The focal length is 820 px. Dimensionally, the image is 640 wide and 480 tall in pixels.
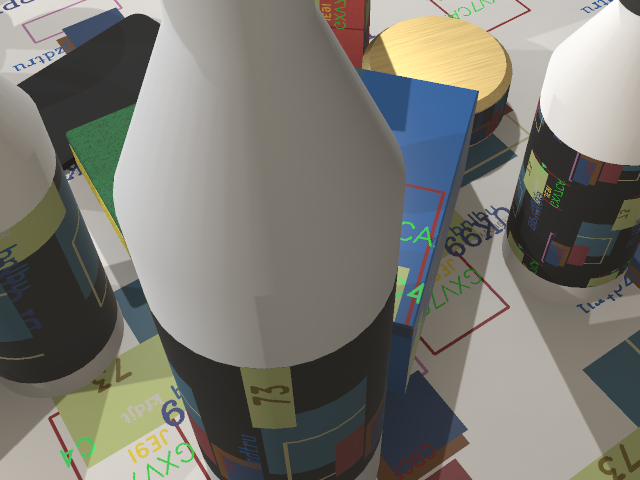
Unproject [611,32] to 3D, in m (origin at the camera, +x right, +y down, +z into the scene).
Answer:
(0.107, -0.076, 0.301)

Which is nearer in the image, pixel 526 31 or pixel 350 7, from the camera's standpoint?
pixel 350 7

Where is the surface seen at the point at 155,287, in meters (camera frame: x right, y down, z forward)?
(-0.042, 0.012, 0.206)

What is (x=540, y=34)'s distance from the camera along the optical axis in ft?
1.723

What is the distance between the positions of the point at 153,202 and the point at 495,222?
0.921 feet

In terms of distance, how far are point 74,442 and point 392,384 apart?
0.477 feet

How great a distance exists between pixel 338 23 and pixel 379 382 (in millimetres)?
250

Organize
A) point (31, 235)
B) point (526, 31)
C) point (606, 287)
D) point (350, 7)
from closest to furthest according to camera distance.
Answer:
1. point (31, 235)
2. point (606, 287)
3. point (350, 7)
4. point (526, 31)

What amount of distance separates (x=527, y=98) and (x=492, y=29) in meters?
0.065

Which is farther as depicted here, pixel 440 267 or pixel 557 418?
pixel 440 267

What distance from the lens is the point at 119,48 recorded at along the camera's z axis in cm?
51.4

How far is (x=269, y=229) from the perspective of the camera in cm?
18.2

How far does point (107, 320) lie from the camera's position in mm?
375

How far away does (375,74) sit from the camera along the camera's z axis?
0.416 meters

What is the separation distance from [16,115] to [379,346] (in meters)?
0.148

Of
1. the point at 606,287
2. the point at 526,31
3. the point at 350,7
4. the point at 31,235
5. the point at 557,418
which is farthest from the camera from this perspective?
the point at 526,31

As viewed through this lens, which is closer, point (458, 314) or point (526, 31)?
point (458, 314)

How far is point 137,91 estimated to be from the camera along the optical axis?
49.0cm

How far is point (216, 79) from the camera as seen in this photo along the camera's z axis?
165mm

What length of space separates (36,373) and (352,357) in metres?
0.188

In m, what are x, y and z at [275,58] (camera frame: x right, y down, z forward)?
(-0.009, -0.036, 0.164)

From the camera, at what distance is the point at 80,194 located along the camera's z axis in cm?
45.4

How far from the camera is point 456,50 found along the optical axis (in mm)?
466
